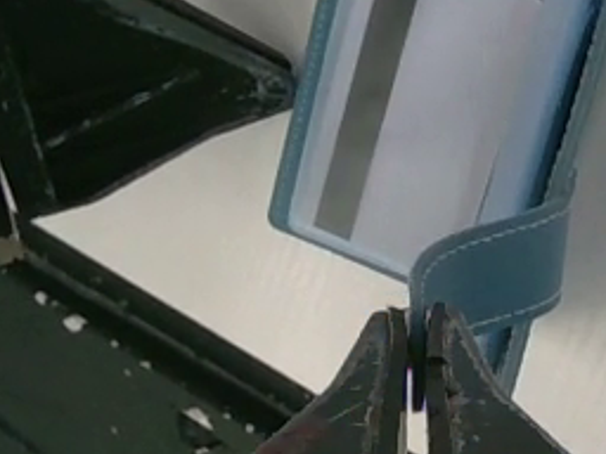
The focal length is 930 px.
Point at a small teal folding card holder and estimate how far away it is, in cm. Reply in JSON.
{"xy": [458, 43], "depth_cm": 25.3}
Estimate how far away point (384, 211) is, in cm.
27.0
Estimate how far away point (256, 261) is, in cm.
31.0
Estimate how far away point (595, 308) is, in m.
0.26
